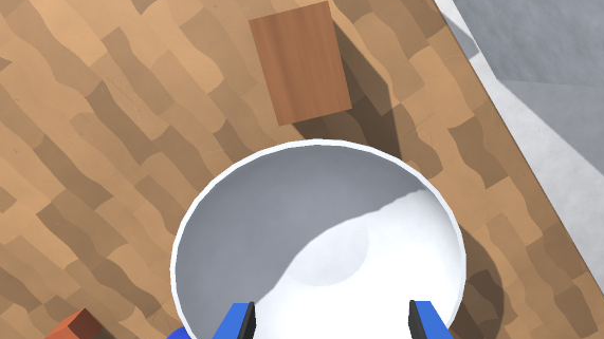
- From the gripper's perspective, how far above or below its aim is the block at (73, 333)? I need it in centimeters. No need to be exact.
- Approximately 10cm down.
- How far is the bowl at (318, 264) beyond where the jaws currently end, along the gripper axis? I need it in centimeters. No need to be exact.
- About 13cm along the axis.
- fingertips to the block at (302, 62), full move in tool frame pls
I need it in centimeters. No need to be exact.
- 2cm to the left, 9cm up and 10cm forward to reach the block at (302, 62).
